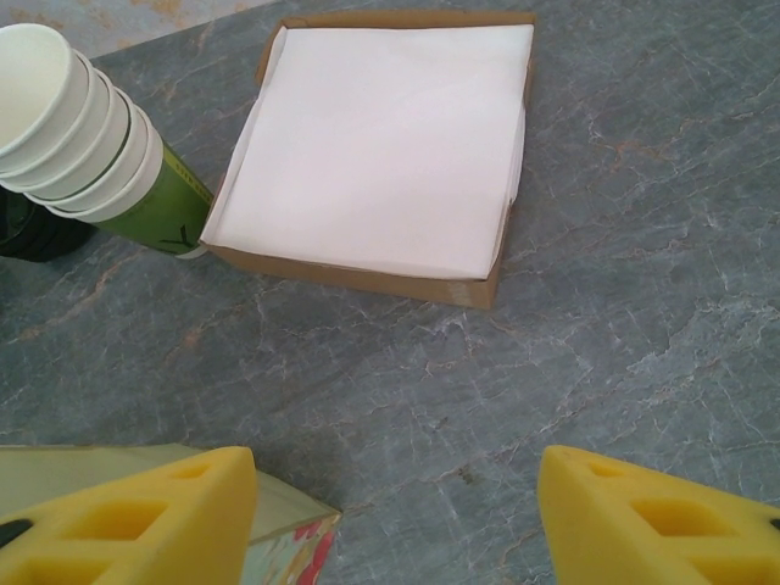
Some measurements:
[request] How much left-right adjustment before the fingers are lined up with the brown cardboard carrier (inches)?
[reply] 2 to the right
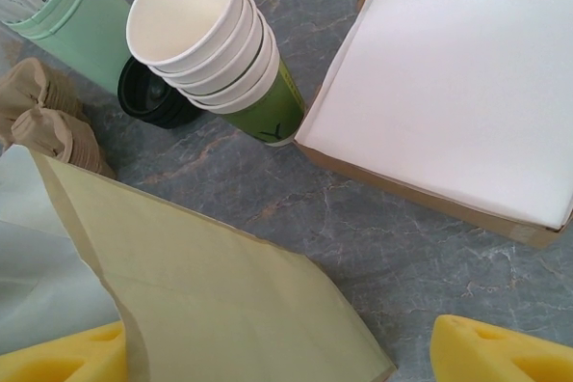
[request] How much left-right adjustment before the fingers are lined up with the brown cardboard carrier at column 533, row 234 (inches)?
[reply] 6 to the right
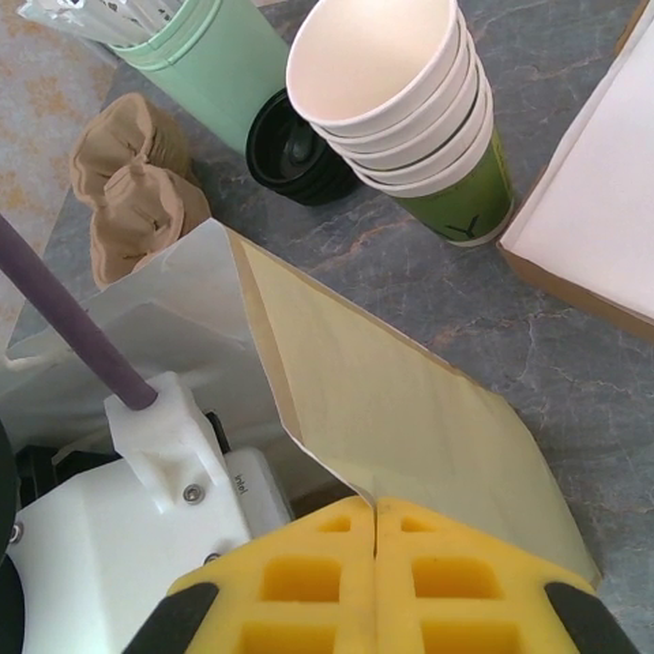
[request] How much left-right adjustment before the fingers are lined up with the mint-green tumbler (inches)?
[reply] 5 to the left
